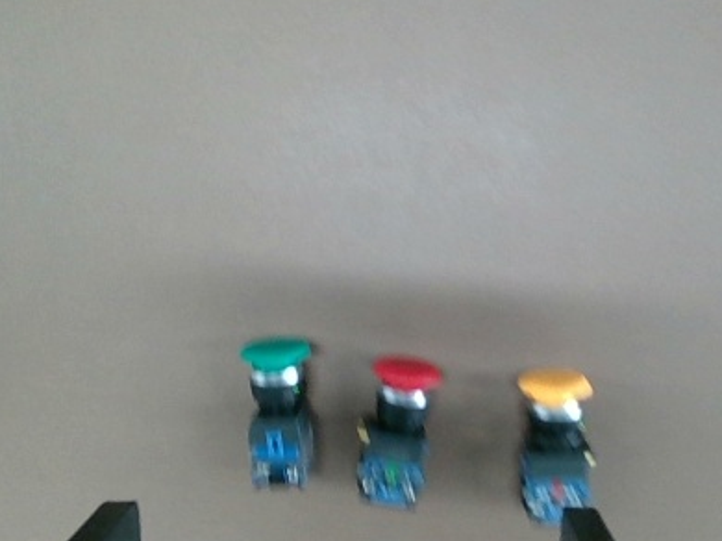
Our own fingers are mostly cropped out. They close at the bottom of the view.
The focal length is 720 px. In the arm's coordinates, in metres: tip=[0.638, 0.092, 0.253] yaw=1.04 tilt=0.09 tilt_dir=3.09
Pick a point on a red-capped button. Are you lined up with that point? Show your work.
Red-capped button: at (406, 373)
Where the gripper would land: (400, 349)
Gap right in the image ≈ 0.004 m
Gap up in the image ≈ -0.009 m
Image right, in the arm's axes = (cos(yaw), sin(yaw)) = (cos(1.04), sin(1.04)) = (0.506, 0.862)
Image up, in the arm's axes = (-sin(yaw), cos(yaw)) = (-0.862, 0.506)
Move = gap right × image right + gap up × image up = 0.004 × (0.506, 0.862) + (-0.009) × (-0.862, 0.506) = (0.010, -0.001) m
Target = tip + move = (0.638, 0.092) + (0.010, -0.001) = (0.648, 0.091) m
Distance to move = √(0.010² + (-0.001)²) = 0.010 m
Lined up (within 0.02 m)? 0.010 < 0.02, so yes
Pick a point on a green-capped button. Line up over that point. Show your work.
Green-capped button: at (271, 354)
Where the gripper would land: (400, 349)
Gap right in the image ≈ -0.069 m
Gap up in the image ≈ 0.003 m
Image right, in the arm's axes = (cos(yaw), sin(yaw)) = (cos(1.04), sin(1.04)) = (0.506, 0.862)
Image up, in the arm's axes = (-sin(yaw), cos(yaw)) = (-0.862, 0.506)
Move = gap right × image right + gap up × image up = -0.069 × (0.506, 0.862) + 0.003 × (-0.862, 0.506) = (-0.037, -0.058) m
Target = tip + move = (0.638, 0.092) + (-0.037, -0.058) = (0.601, 0.034) m
Distance to move = √((-0.037)² + (-0.058)²) = 0.069 m
Lined up before moving (within 0.02 m)? 0.069 ≥ 0.02, so no
